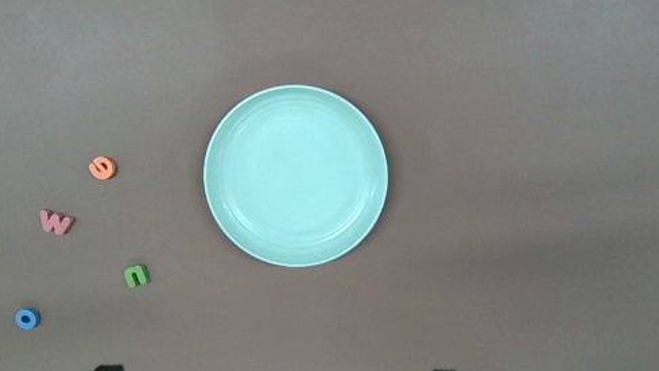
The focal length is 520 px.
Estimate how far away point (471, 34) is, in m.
0.552
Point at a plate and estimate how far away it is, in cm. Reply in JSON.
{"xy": [294, 167], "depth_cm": 57.9}
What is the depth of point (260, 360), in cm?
63.4
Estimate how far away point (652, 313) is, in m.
0.608
